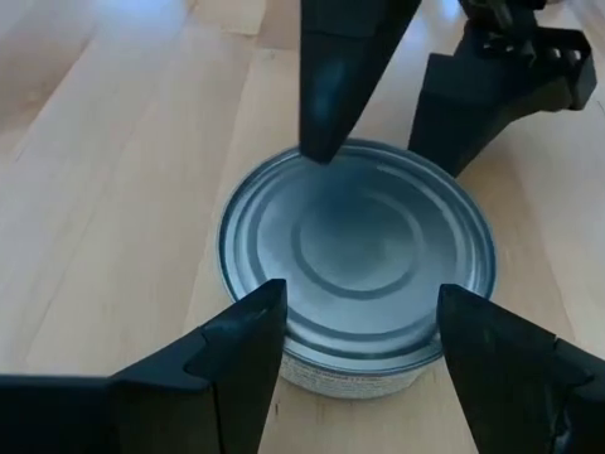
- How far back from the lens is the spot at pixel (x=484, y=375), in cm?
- 7.9cm
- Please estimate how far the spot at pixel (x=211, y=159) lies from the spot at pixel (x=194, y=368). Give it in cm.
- 14.6cm
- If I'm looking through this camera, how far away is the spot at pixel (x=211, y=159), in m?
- 0.194m
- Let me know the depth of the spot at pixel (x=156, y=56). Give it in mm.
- 237mm
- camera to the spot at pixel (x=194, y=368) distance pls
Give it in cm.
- 6.0cm
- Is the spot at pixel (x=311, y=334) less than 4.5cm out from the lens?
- no
